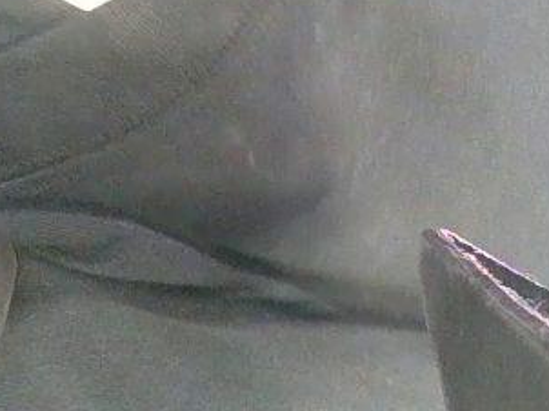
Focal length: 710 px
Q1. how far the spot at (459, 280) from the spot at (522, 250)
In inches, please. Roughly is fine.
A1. 3

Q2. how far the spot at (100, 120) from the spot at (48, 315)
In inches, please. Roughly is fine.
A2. 2

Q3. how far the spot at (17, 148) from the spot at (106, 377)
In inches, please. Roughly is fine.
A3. 2

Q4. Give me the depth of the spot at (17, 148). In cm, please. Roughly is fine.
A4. 14

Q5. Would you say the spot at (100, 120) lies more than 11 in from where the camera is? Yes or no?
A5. No.

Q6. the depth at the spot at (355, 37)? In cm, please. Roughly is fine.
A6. 16

